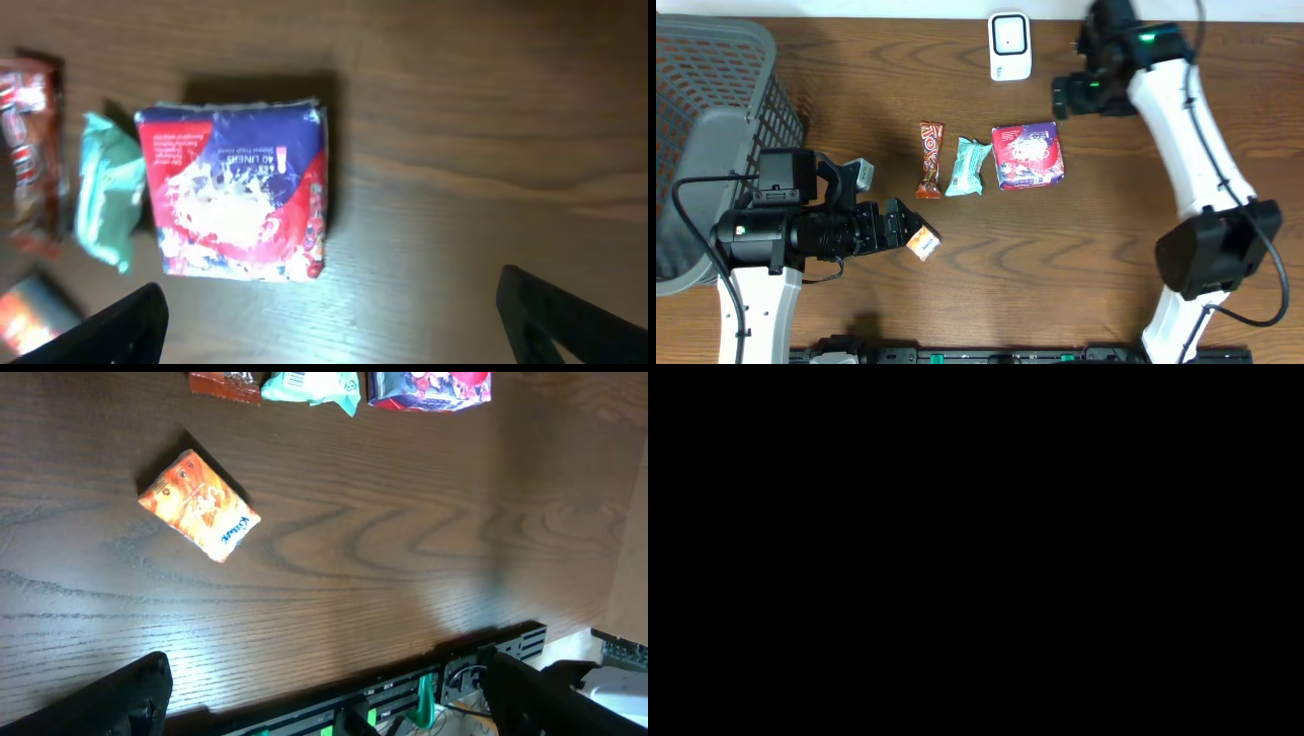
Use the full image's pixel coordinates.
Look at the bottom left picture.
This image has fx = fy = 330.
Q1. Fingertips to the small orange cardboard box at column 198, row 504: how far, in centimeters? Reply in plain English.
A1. Looks like 18.3 centimeters.

